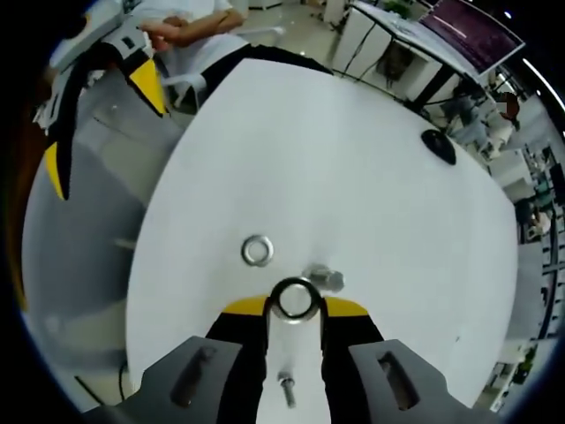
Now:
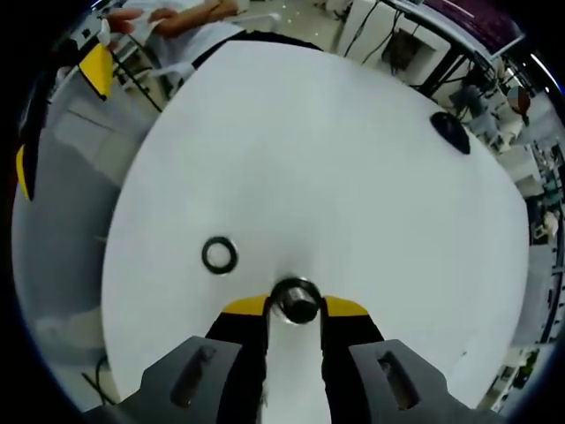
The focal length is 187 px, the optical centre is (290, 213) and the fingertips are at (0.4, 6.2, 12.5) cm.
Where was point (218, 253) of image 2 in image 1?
[256, 248]
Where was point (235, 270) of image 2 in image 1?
[269, 262]
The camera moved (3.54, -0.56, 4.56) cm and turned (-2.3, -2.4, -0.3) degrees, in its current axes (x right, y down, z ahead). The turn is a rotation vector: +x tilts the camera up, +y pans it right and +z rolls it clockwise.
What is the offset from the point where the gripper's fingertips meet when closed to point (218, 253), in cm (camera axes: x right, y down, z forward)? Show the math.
In image 1: (256, 248)
Lens distortion: too large to triangulate
Depth by eye ~ 16.1 cm
Right of the camera ~ -6.7 cm
Down from the camera ~ 3.7 cm
Offset = (right, down, depth) - fingertips = (-6.7, 3.7, 16.1) - (0.4, 6.2, 12.5) = (-7.1, -2.5, 3.6) cm
Would the fingertips close on that exact spot? no
